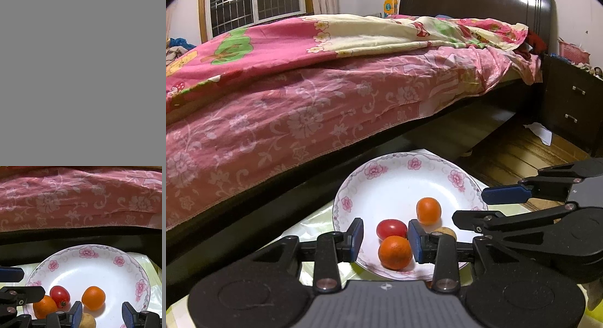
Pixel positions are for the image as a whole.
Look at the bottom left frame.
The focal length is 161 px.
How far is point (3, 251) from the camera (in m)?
0.28
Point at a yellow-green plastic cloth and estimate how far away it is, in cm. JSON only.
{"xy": [158, 285], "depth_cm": 25.4}
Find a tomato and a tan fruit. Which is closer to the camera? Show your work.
Tomato: pixel (60, 296), depth ~ 21.2 cm
Tan fruit: pixel (87, 323), depth ~ 18.6 cm
Comparison: 18.6 < 21.2
Closer to the camera: tan fruit
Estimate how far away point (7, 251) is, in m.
0.29
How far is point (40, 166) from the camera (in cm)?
24.0
